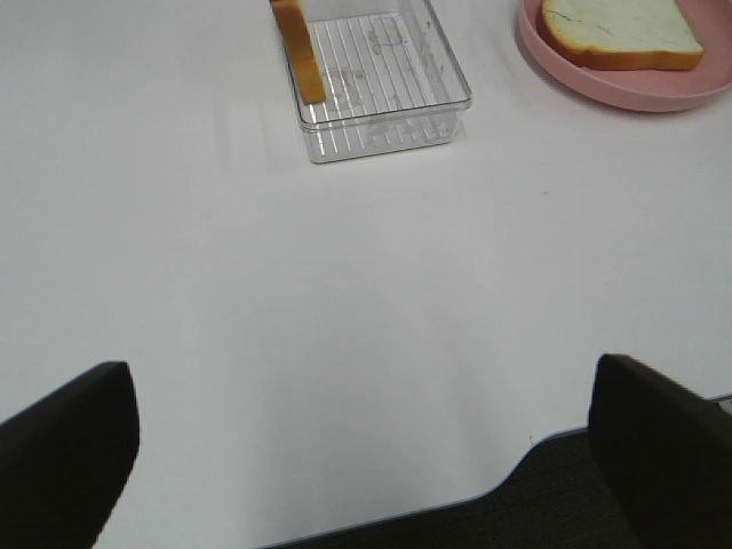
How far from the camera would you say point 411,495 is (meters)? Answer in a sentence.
That's 0.322 m.
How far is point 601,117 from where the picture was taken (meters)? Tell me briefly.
0.488 m.
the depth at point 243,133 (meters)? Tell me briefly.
Estimated at 0.466 m.
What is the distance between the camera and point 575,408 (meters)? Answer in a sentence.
Point 575,408 sits about 0.353 m away.
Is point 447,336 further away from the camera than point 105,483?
Yes
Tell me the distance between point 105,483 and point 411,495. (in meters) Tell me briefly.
0.248 m or so.
